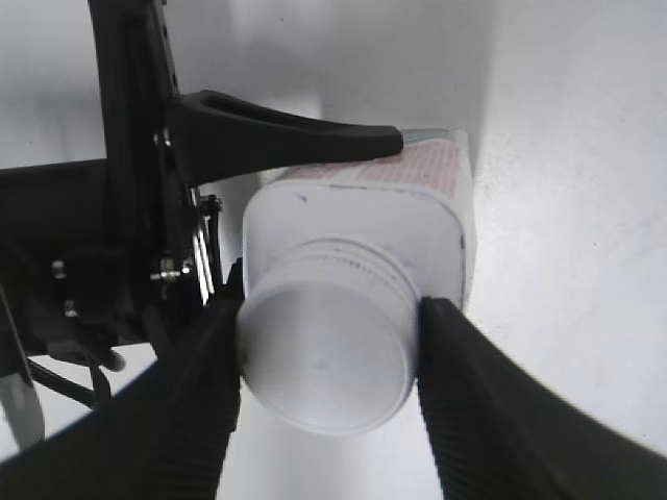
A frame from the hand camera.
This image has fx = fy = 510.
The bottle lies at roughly 11 cm from the camera.
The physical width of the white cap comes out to 4 cm.
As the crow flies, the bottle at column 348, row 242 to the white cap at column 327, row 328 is 2 cm.
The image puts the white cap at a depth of 10 cm.
